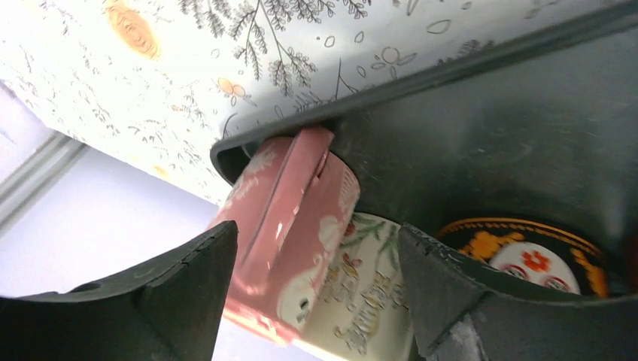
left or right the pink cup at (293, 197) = Left.
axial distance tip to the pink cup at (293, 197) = 2.4 cm.
